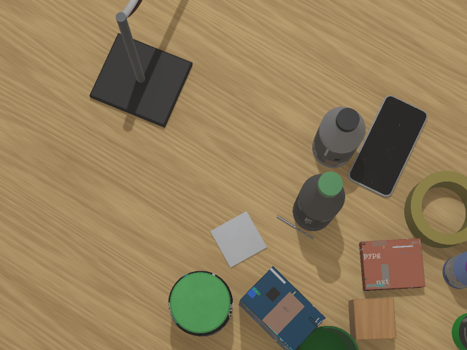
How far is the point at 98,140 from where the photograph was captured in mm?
1332

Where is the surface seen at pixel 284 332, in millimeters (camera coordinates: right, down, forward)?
(65, 201, 1128)

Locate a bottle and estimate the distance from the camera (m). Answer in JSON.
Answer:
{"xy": [338, 136], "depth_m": 1.187}

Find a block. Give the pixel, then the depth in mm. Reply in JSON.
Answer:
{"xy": [372, 319], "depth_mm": 1228}

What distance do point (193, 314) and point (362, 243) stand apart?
0.28m

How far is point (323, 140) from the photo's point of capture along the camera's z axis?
121.3cm

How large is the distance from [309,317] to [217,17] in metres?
0.50

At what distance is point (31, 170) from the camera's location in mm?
1322

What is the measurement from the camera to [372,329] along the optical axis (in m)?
1.23

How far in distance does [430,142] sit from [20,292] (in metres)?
0.65

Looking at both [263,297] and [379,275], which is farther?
[379,275]

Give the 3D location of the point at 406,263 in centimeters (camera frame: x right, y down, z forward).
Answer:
(24.8, 12.7, 127.2)

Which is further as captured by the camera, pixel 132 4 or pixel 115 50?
pixel 115 50

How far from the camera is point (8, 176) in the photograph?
1.32 meters

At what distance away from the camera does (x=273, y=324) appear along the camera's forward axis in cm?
113.0

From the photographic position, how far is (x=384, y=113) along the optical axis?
1334 mm

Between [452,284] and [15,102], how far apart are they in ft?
2.30

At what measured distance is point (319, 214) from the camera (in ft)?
3.82

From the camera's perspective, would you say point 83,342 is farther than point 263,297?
Yes
